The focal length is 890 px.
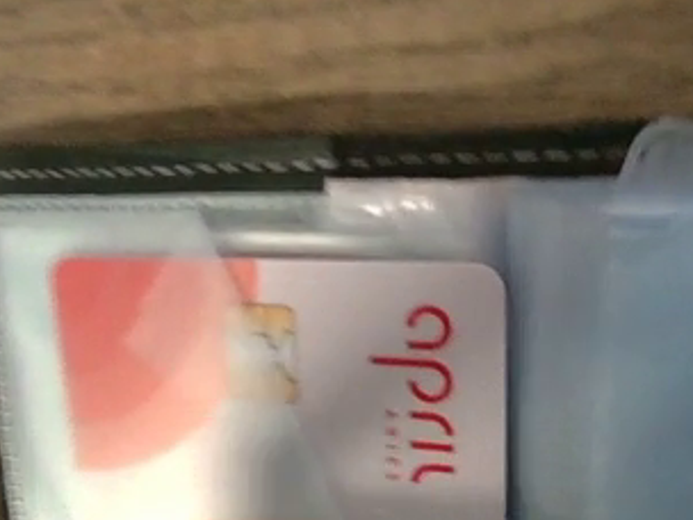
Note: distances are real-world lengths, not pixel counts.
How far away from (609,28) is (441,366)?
1.45 inches

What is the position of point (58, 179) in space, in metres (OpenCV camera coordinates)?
(-0.036, -0.010, 0.111)

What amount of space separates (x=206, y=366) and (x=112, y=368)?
0.042 feet

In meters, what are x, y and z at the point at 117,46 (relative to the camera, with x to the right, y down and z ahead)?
(-0.029, -0.026, 0.112)

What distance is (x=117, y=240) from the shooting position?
0.101 meters

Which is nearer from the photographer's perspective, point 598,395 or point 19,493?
point 598,395

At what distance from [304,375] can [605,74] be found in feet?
0.142

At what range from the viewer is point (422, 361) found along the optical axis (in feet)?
0.299

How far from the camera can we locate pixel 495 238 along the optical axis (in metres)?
0.088

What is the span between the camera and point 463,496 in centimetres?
9.3

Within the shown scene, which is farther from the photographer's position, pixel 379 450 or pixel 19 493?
pixel 19 493

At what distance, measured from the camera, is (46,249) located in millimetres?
105

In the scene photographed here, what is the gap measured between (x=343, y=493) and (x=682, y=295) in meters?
0.041

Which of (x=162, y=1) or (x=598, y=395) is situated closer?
(x=598, y=395)

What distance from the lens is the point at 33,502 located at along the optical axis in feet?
0.379

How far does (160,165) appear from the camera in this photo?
108 mm

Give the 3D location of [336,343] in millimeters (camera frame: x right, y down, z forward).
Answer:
(-1, 9, 94)

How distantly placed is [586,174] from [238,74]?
42 mm

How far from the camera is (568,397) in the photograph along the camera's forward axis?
0.088 metres

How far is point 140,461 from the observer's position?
10.6 cm
